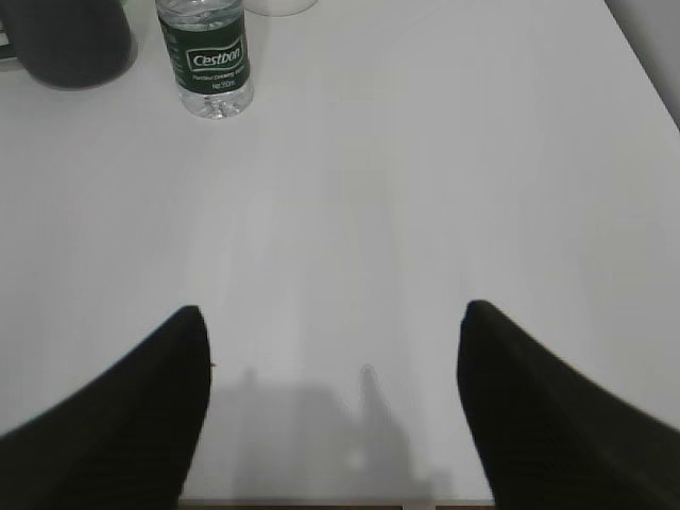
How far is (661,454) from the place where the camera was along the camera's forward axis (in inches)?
2.53

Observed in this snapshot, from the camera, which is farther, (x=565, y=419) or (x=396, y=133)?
(x=396, y=133)

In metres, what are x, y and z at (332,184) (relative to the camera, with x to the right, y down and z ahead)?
(-0.007, -0.036, 0.363)

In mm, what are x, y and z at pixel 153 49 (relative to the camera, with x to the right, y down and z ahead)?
(-159, -157, 443)

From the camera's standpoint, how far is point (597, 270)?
0.329m

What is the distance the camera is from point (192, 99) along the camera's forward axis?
1.247ft

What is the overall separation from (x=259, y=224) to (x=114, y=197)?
101 millimetres

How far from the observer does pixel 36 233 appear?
332 millimetres

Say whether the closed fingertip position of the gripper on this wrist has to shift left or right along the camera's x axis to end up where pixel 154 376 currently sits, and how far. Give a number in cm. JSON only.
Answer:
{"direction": "left", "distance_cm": 3.1}

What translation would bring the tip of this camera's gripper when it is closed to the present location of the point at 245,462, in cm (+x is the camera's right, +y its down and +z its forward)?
(-4.6, 8.7, 13.8)

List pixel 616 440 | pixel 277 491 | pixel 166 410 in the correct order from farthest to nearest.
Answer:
pixel 277 491 → pixel 166 410 → pixel 616 440

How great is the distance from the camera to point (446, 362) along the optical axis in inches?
11.47

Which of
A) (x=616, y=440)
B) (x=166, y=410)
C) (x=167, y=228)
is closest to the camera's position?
(x=616, y=440)

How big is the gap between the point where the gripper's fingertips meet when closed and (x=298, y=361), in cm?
17.5

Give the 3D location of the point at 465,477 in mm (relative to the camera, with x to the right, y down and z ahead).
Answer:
(61, 119, 258)

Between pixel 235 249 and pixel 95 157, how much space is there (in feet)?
0.428

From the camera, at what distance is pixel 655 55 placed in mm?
470

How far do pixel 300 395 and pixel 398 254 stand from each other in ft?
0.353

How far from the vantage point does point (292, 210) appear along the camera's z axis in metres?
0.349

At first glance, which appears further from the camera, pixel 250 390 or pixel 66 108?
pixel 66 108

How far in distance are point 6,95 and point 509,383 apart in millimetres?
448

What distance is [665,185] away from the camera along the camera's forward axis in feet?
1.216

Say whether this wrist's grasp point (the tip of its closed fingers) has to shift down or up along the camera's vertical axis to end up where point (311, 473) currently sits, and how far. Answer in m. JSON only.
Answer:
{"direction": "down", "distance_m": 0.091}

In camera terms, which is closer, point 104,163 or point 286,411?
point 286,411

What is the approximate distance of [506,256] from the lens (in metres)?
0.333

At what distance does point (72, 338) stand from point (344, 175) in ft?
0.644

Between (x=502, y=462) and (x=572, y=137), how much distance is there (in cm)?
35.1
